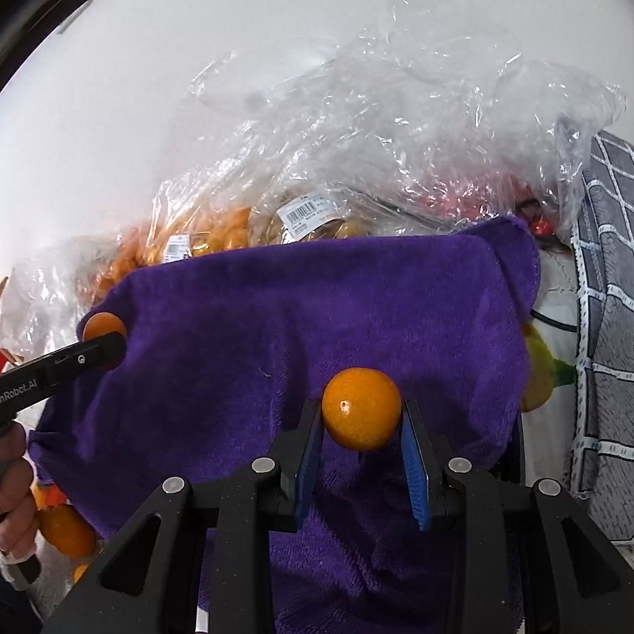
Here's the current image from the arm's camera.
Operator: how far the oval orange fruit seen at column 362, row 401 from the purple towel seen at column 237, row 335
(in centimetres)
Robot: 12.5 cm.
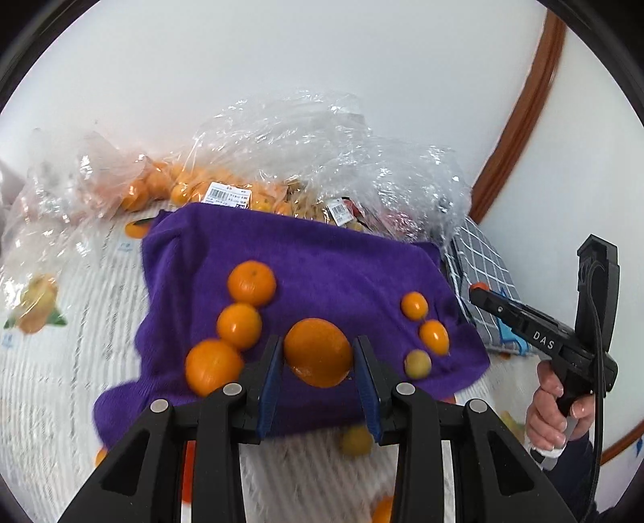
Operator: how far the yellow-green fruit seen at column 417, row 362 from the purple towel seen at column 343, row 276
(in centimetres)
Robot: 12.9 cm.
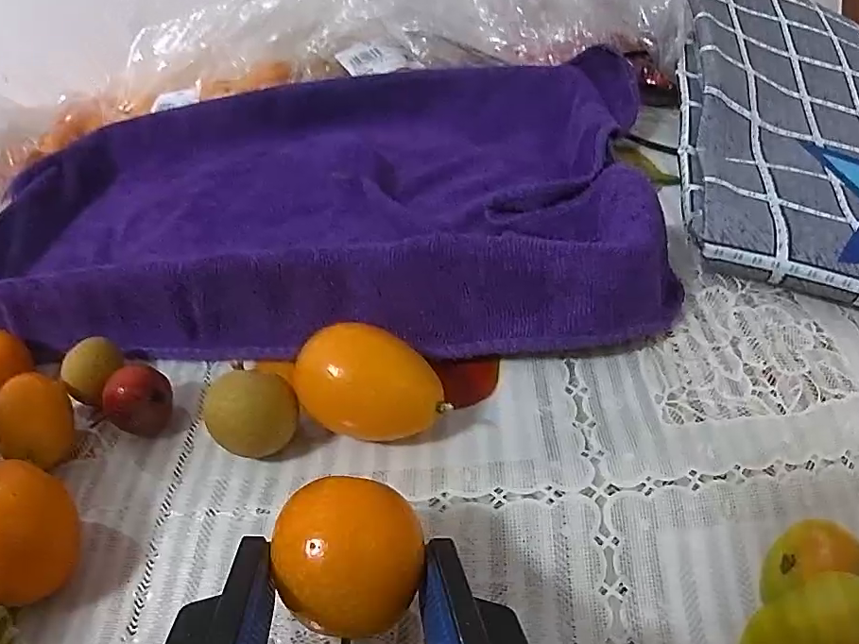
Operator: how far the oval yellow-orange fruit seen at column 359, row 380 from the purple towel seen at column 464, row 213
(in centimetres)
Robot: 11.3 cm.
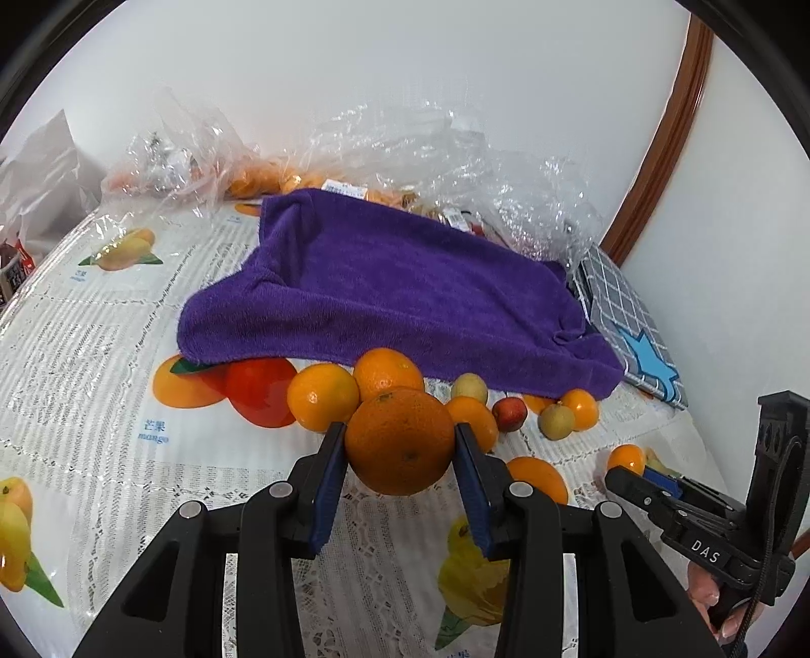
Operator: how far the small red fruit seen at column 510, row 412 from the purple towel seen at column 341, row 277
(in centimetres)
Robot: 16.6 cm.
